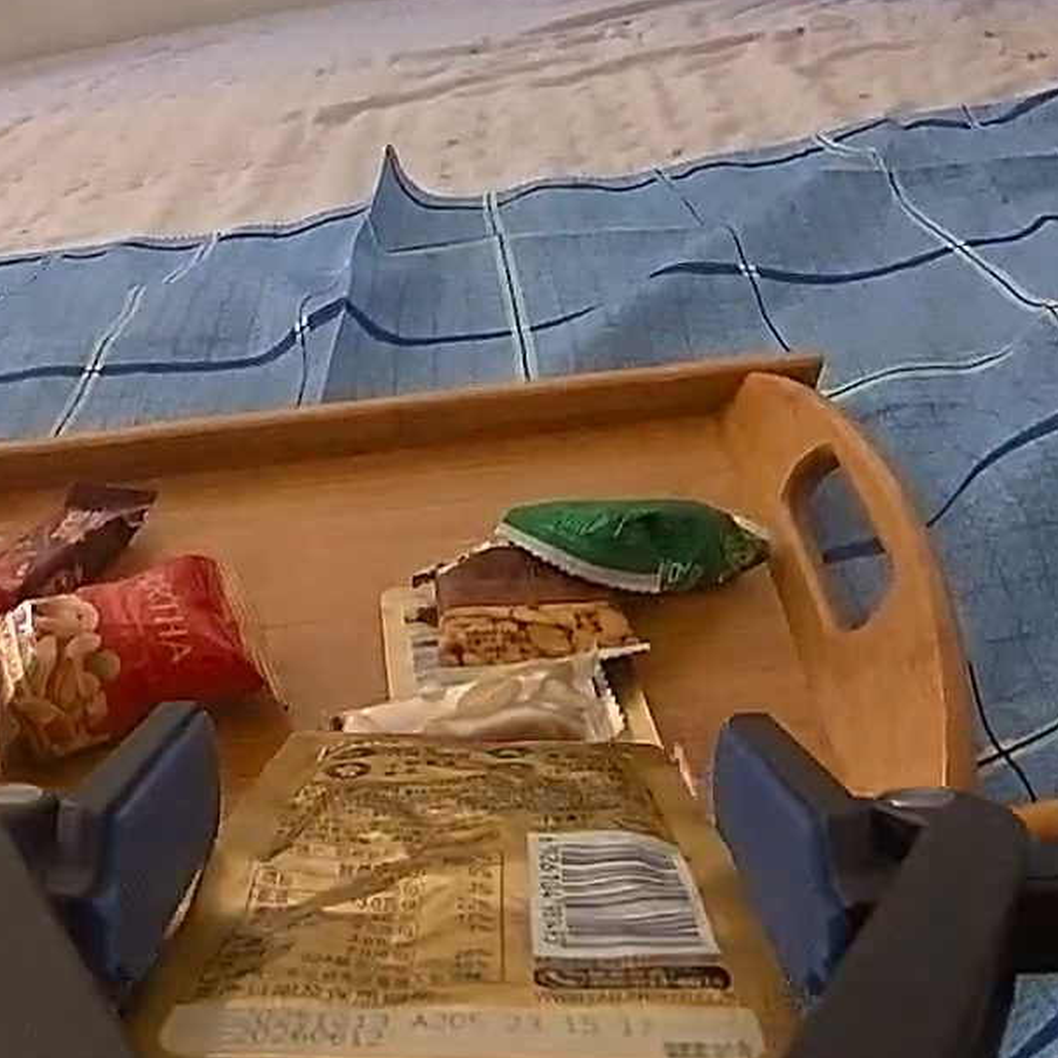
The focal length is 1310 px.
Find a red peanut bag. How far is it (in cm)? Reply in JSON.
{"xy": [117, 654], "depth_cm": 32.8}
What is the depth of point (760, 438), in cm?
43.0
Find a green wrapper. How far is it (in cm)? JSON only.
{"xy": [635, 544], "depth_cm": 35.6}
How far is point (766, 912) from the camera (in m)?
0.103
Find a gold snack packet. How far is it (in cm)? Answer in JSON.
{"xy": [466, 875], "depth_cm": 12.3}
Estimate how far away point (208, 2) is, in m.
1.605
